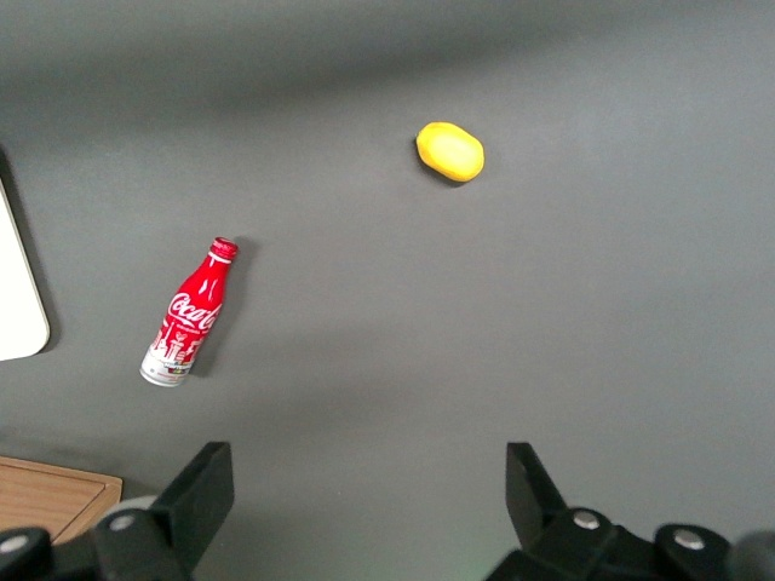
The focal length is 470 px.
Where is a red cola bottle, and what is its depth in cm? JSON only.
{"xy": [190, 311], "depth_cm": 53.8}
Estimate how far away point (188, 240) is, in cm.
56.5
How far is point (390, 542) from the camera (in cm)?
66.4
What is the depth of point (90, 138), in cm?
53.5
